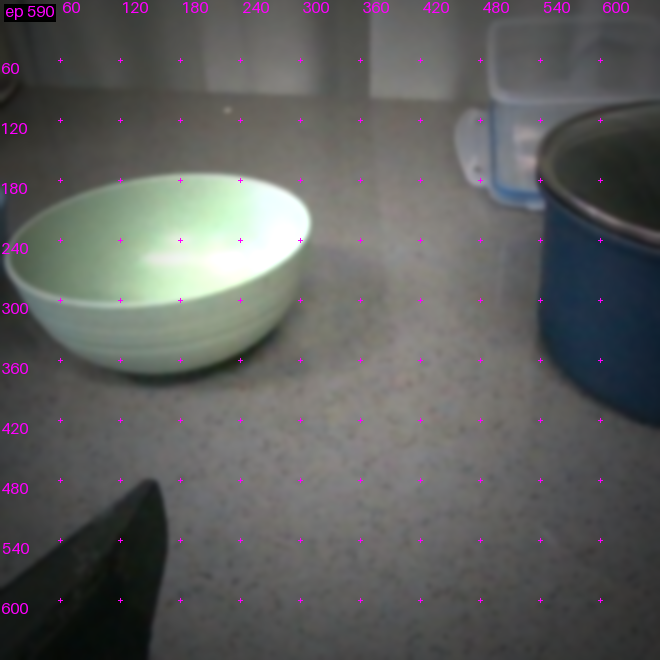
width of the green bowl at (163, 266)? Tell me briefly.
The green bowl at (163, 266): about 12.1 cm.
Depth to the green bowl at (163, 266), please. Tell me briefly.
43.3 cm, roughly.
